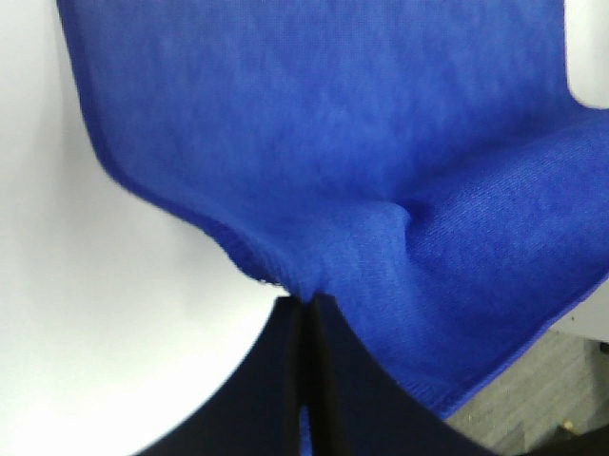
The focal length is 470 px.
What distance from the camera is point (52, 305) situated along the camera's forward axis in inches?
6.75

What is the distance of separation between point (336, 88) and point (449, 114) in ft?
0.283

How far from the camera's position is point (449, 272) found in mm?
256

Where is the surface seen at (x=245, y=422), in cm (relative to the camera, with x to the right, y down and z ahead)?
(-0.8, 3.0, 6.7)

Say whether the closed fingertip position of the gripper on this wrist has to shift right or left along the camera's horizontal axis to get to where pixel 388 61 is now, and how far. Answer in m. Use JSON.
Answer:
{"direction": "right", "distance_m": 0.047}

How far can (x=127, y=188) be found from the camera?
18.3 centimetres

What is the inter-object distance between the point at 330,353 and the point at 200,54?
0.497ft

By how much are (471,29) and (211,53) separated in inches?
7.01

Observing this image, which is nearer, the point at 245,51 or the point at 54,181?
the point at 54,181

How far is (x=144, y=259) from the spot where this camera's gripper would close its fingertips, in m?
0.094

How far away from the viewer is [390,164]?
0.261 meters

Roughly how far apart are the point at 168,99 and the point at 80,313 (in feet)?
0.294

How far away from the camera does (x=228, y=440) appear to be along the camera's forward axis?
0.062m

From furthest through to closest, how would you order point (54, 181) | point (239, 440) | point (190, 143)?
point (190, 143), point (54, 181), point (239, 440)

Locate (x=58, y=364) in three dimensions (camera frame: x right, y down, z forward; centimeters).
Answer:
(-8.9, 5.8, 17.4)

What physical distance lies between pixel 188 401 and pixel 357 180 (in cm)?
13.2

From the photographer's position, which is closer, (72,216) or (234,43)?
(72,216)

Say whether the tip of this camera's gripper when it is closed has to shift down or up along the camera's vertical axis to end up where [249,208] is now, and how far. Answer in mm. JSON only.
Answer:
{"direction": "up", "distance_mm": 31}

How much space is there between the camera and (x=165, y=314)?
19.5 centimetres

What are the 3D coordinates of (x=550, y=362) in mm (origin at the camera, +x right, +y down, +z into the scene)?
(910, 571, 1742)

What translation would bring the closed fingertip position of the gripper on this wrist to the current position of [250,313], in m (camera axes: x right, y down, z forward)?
(-0.024, 0.017, 0.097)

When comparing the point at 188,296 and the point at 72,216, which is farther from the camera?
the point at 188,296

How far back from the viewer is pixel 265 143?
218 mm

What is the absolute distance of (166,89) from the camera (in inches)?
7.52

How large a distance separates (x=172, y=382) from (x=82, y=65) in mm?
131

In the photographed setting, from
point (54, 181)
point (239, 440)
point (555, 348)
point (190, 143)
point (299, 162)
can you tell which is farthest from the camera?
point (555, 348)

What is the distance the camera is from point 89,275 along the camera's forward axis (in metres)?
0.178
